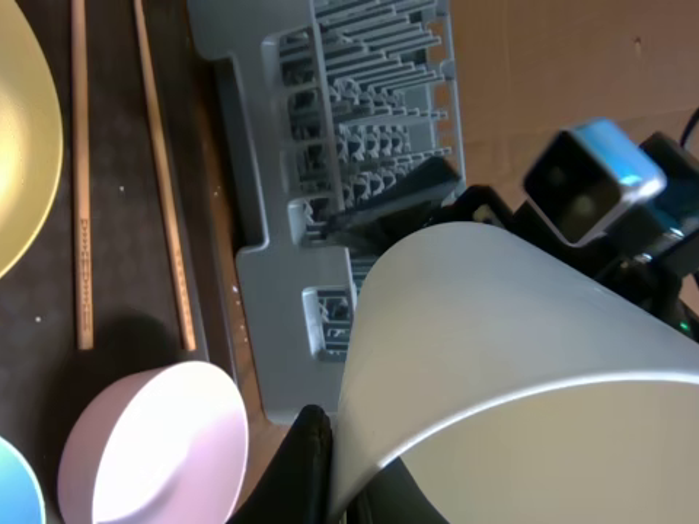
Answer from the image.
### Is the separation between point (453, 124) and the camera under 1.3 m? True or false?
True

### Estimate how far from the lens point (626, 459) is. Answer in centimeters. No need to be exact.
Roughly 10 cm

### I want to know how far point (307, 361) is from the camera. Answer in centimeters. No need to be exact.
Roughly 39 cm

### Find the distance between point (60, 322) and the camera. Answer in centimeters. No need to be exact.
Roughly 25 cm

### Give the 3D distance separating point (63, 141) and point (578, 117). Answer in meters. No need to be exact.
Roughly 0.82 m

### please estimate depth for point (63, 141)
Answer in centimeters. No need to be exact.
Roughly 25 cm

